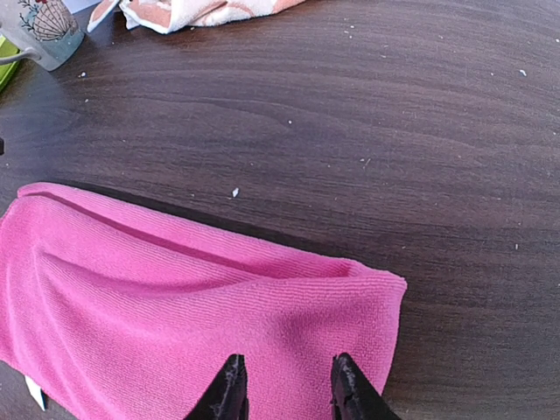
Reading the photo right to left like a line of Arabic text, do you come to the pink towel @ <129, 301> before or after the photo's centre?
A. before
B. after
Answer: B. after
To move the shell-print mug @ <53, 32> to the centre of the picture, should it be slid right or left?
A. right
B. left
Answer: A. right
